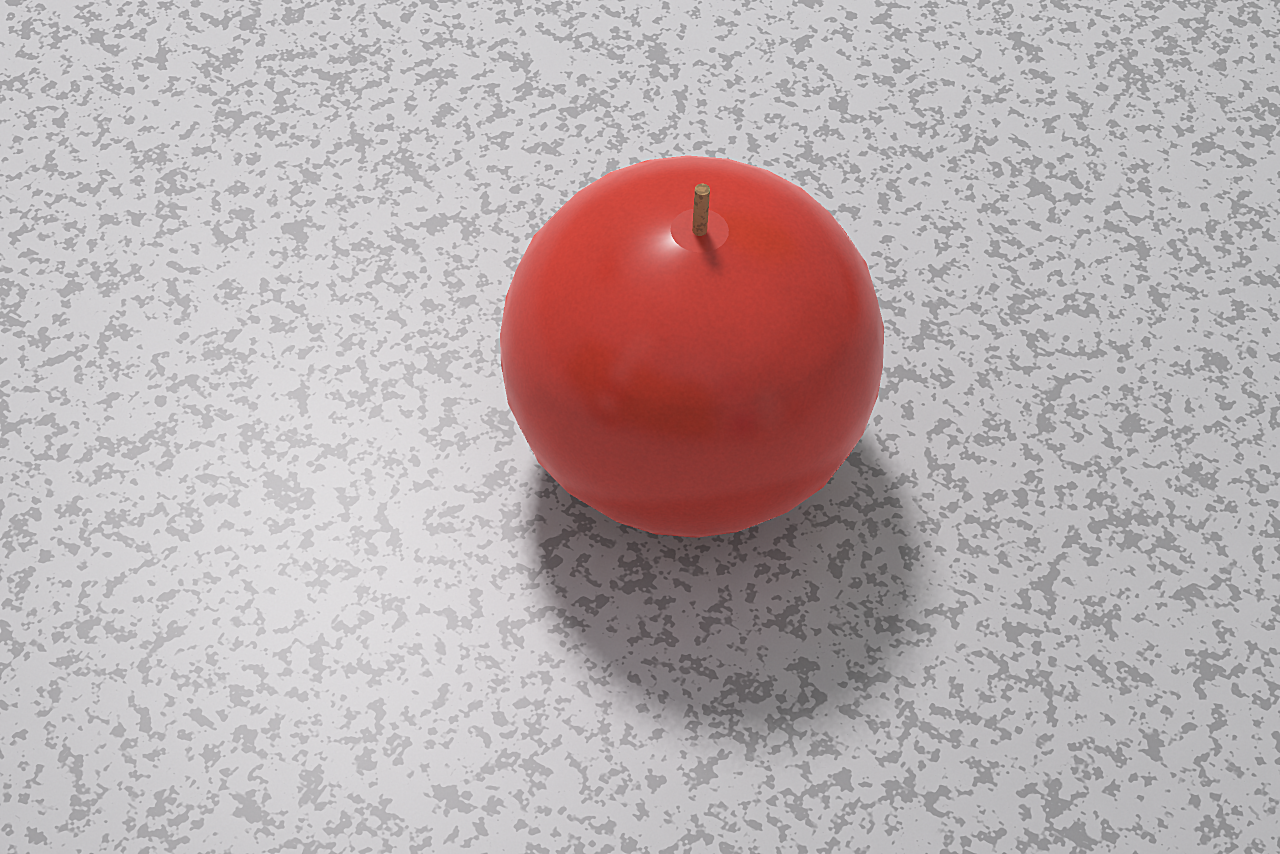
Given 80 cm, is the surface at (281, 525) nearer the camera than that?
1) Yes
2) No
Answer: 1)
how far away is the surface at (871, 79) from the camera in this shot
1) 34 cm
2) 51 cm
Answer: 2)
how far past the surface at (628, 186) is the surface at (825, 201), depth-wise
1) 4 cm
2) 8 cm
Answer: 2)
Depth estimate for the surface at (695, 219), please.
1) 40 cm
2) 86 cm
Answer: 1)
Taking 18 cm as the threshold, is the surface at (562, 835) beyond it from the camera?
1) No
2) Yes
Answer: 2)
